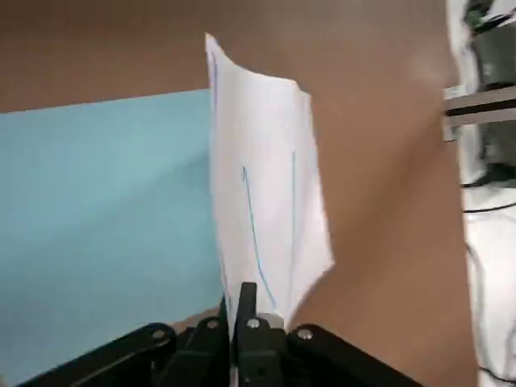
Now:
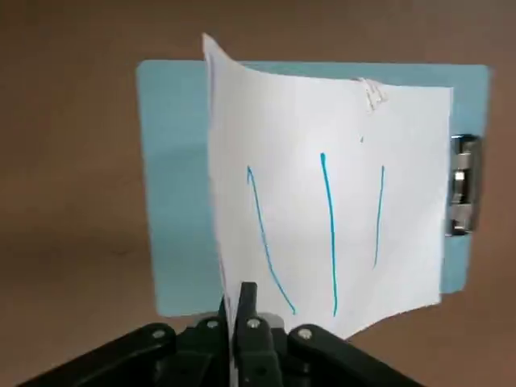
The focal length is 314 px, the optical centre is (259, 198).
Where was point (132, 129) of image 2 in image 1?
out of view
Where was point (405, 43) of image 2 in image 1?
[199, 71]
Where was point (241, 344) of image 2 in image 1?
on the gripper
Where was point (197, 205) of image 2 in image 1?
[25, 259]
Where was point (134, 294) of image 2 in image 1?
out of view
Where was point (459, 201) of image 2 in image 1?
hidden
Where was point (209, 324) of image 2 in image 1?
on the gripper
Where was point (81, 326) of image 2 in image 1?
out of view
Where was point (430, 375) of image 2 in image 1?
hidden
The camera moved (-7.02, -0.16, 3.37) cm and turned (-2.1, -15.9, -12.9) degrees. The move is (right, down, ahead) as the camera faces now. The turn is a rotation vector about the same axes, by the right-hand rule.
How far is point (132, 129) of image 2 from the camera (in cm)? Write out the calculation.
Same point in image 1: out of view, so can't triangulate
Estimated depth ~ 25.4 cm
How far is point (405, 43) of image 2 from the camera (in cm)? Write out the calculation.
Same point in image 1: (199, 71)
Lens distortion: small
Without the rotation = (199, 71) rotated by (2.1, 15.9, 12.9) degrees = (318, 57)
Shift in x = 318 - 405 = -87 px
Pixels from centre = 318 - 259 = 59 px
Depth = (focal length * move right - pixels from centre * move ahead) / shift = (314 * (-7.02) - 59 * 3.37) / (-87) = (-2204.28 - 198.83) / (-87) = -2403.11 / (-87) = 27.6 cm
